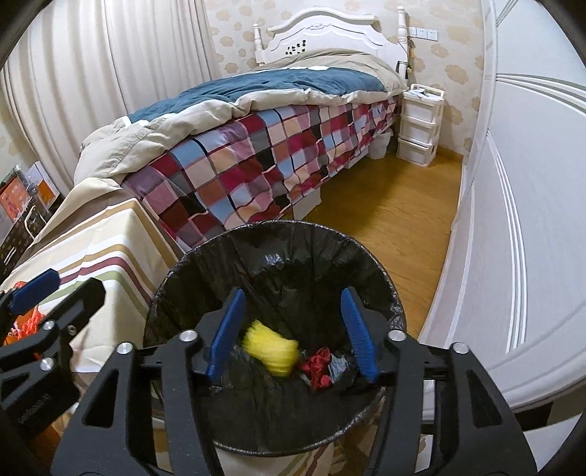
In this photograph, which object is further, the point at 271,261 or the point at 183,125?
the point at 183,125

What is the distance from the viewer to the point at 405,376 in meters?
0.052

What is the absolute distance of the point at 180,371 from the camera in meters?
0.052

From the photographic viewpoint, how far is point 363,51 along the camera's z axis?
129.5 centimetres

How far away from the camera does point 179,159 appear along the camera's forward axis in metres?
0.426

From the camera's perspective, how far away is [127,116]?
76.6cm

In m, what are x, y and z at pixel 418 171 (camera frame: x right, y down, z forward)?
(0.869, -0.449, 1.362)

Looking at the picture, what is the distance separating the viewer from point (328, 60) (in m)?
1.248

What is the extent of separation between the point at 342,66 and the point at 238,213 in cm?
125.0

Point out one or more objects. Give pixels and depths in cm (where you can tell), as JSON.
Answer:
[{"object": "plaid cover", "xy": [256, 146], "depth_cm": 57.7}, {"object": "black liner", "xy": [381, 278], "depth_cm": 22.0}, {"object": "dark red crumpled wrapper", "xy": [318, 368], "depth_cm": 24.6}, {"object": "yellow foam net", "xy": [271, 347]}]

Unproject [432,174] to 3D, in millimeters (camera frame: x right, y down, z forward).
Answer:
(980, -439, 1337)

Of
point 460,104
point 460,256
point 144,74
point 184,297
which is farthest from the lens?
point 144,74

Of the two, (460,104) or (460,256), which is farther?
(460,104)

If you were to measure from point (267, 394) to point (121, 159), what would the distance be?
1.564 feet

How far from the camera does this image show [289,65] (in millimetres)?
1485

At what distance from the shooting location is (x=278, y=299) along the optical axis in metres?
0.302

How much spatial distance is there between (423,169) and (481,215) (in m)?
1.075

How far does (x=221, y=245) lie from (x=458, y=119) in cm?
190.5
